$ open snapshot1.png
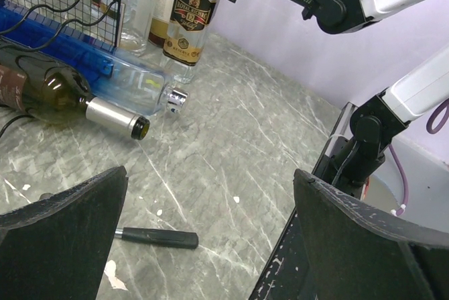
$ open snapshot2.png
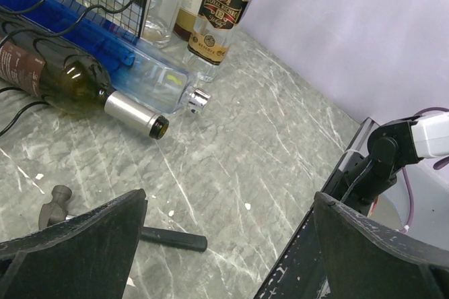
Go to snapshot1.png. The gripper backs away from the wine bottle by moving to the right.
